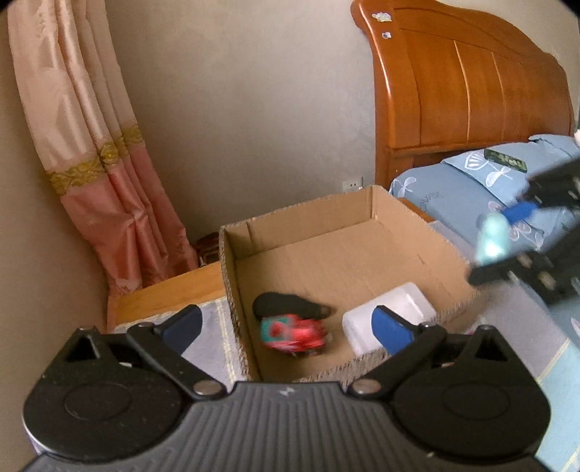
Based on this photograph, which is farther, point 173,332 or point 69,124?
point 69,124

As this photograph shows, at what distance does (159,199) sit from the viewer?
2.053 ft

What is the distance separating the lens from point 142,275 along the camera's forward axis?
0.58m

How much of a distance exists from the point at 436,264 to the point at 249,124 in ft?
2.25

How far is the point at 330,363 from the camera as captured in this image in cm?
25.0

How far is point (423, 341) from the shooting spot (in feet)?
0.26

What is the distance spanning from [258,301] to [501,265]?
24.3 cm

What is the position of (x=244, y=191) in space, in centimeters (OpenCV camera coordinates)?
(-14.3, -18.0, 90.1)

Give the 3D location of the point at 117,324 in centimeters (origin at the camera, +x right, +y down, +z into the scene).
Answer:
(-25.0, 11.8, 33.1)

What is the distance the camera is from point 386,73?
0.62 metres

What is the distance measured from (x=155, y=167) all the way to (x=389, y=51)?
2.610 feet

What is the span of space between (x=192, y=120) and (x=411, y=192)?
0.68 m

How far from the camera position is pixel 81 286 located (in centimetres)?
47.9

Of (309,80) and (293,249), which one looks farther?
(309,80)

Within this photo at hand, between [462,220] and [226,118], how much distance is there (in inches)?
28.31

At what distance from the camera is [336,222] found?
41.5cm

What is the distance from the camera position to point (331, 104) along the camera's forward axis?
2.602 feet

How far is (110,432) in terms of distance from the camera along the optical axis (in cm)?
3.7

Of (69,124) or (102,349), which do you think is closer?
(102,349)

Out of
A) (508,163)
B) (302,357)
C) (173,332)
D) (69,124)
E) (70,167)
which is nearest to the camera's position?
(173,332)

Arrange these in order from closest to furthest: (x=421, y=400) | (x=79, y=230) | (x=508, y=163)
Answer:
(x=421, y=400) → (x=79, y=230) → (x=508, y=163)

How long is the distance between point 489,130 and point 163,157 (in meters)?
1.19

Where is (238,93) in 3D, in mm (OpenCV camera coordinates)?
(-144, -450, 706)
